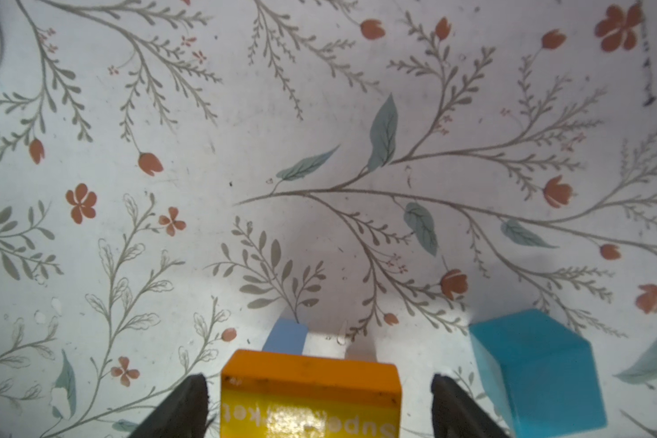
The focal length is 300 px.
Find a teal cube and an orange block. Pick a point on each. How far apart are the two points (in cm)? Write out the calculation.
Teal cube: pixel (538, 375), depth ≈ 9.9 cm
Orange block: pixel (308, 412), depth ≈ 9.3 cm
Offset across the image ≈ 7.7 cm
Depth offset = 9.9 - 9.3 = 0.6 cm
Distance = sqrt(offset across the image^2 + depth offset^2) = sqrt(7.7^2 + 0.6^2) = 7.7 cm
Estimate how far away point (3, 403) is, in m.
0.156
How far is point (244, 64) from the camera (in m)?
0.127
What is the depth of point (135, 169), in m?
0.136
